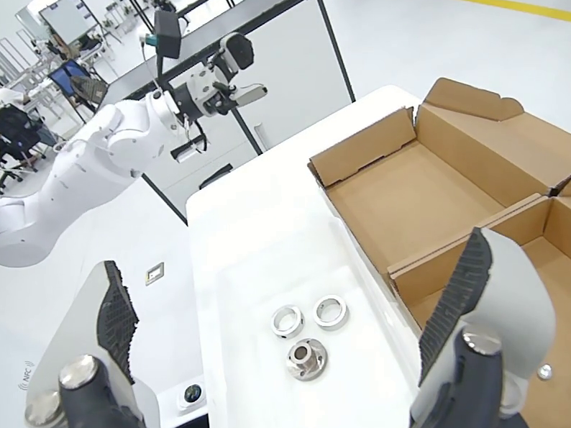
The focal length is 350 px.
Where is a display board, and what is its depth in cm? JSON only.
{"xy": [68, 17], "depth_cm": 443.1}
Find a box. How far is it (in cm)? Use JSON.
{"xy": [410, 186], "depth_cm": 58.8}
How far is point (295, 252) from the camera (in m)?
0.60
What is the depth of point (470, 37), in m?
2.14
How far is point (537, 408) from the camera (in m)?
0.32
